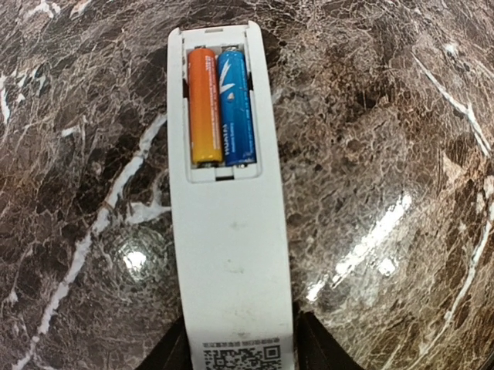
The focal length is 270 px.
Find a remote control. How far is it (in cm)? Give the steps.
Pixel: (231, 231)
Edges: (171, 204), (283, 194)
Apparent size = sqrt((283 - 171)**2 + (204 - 194)**2) = 112 px
Real size ~ 3.5 cm
Distance from the camera = focal length * real size / apparent size = 270 * 3.5 / 112 = 8.4 cm
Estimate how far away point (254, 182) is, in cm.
8.2
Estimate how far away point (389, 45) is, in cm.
10.9
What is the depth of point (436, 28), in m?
0.112
